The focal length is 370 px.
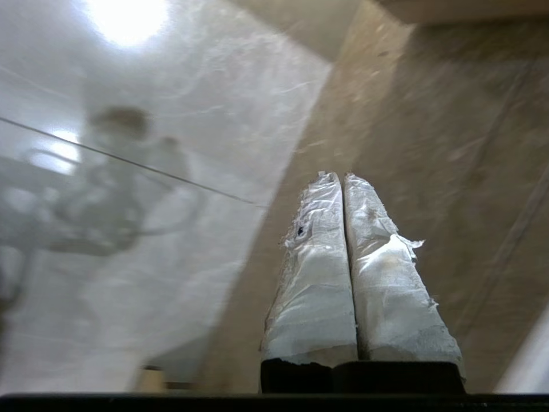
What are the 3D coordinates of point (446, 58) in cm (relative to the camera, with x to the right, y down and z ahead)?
(23.8, -20.4, 48.6)

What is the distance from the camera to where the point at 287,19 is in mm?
692

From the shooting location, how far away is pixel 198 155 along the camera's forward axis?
2.377 feet

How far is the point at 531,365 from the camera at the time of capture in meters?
0.313

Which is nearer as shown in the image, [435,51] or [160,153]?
[435,51]

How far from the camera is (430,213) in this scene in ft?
1.432

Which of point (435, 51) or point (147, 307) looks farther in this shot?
point (147, 307)

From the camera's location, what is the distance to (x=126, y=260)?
753mm

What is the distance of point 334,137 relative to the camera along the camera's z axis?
0.671 m

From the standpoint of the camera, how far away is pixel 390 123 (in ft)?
1.798

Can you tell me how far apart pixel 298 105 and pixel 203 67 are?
0.649 ft

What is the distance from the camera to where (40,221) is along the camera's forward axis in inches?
26.56

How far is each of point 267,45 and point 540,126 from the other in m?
0.499

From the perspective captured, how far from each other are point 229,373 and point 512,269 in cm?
60.6

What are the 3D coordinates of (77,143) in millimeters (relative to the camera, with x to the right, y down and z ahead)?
(-330, -106, 651)

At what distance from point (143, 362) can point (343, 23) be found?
85.3 centimetres

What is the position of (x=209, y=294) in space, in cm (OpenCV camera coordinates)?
(-14.4, 20.0, 84.7)

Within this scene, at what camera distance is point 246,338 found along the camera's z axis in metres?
0.744

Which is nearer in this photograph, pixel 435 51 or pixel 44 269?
pixel 435 51

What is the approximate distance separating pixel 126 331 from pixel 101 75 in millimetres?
516

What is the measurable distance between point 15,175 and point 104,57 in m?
0.242
